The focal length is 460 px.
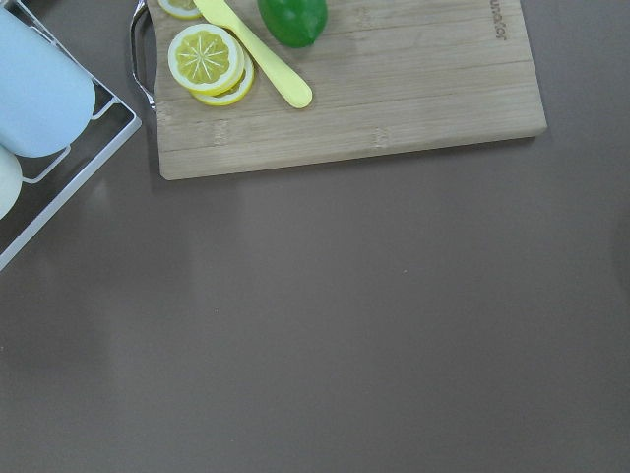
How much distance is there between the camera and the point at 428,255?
0.390m

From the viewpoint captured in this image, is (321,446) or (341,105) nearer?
(321,446)

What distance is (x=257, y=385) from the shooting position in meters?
0.371

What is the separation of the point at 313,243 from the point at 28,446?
279 millimetres

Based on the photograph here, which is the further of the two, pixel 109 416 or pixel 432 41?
pixel 432 41

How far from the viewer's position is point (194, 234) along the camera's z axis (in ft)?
1.275

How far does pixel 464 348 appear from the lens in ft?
1.243

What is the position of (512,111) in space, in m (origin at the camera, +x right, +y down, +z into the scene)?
(0.170, -0.110, 0.394)

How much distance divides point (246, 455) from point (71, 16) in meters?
0.414

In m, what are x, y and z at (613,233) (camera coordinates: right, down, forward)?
(0.258, -0.005, 0.395)

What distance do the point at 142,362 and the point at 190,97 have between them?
0.224 metres

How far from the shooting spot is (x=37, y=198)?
1.274ft

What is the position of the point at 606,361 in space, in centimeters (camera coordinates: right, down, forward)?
(24.2, 10.1, 37.9)

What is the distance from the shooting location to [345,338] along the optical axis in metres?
0.378

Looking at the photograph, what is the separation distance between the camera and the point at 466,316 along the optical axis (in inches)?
15.07

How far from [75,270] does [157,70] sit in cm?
18.3

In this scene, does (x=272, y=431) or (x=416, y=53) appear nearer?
(x=272, y=431)

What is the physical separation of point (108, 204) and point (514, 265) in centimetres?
35.0

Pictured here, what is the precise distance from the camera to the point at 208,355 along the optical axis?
0.374 meters

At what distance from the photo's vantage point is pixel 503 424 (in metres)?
0.371

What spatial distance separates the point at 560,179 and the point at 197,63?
0.327m
